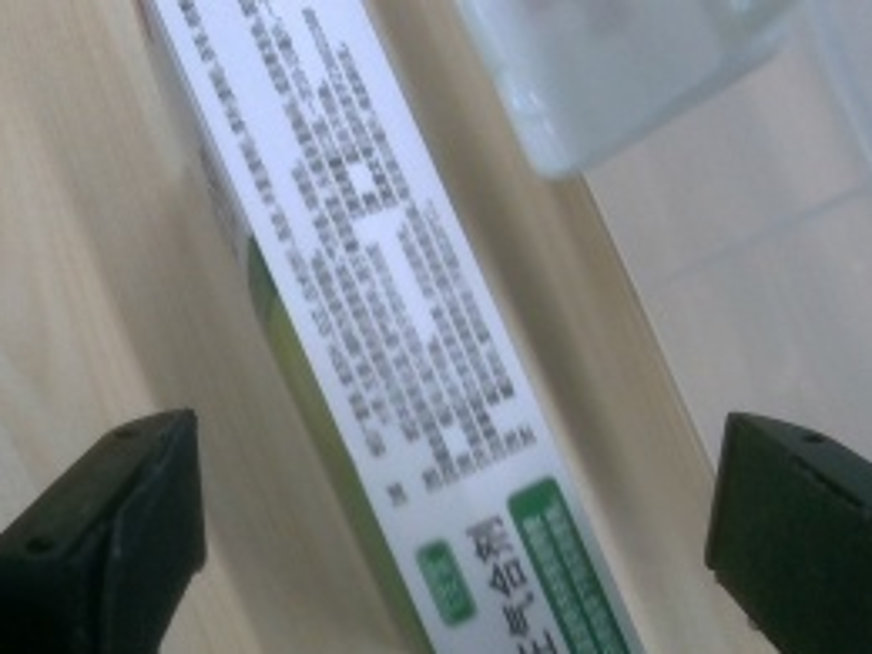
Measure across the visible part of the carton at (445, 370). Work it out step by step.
Physical span ≈ 2.5 cm
Edge pixels: (336, 418), (511, 342)
Span in pixels = √((511 - 336)² + (418 - 342)²) = 191 px
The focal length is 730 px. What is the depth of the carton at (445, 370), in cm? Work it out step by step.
Distance from the camera = focal length × physical span / span in pixels = 730 × 2.5 / 191 = 9.6 cm
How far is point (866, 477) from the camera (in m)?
0.079
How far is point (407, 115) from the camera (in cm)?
9.5
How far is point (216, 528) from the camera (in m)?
0.184
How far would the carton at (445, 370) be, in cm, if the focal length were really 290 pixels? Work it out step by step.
Distance from the camera = focal length × physical span / span in pixels = 290 × 2.5 / 191 = 3.8 cm
